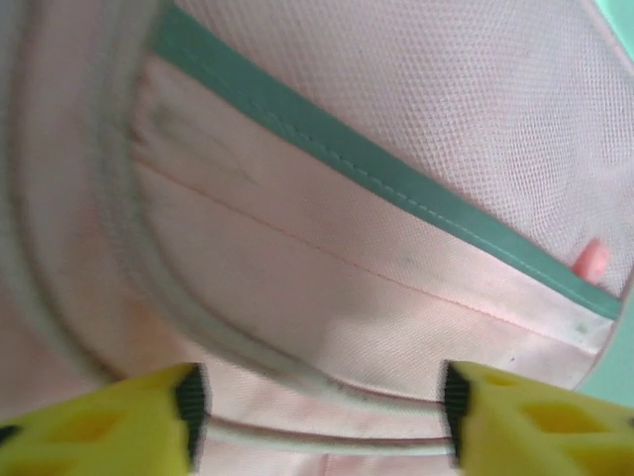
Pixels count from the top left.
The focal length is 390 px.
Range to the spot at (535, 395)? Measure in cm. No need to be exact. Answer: 7 cm.
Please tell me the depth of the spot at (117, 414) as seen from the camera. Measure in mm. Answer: 70 mm.
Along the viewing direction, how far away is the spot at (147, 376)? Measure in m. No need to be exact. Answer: 0.08 m.
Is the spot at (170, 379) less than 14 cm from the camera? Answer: Yes.
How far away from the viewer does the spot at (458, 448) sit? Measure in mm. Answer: 86 mm.
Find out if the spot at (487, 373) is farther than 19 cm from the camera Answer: No.
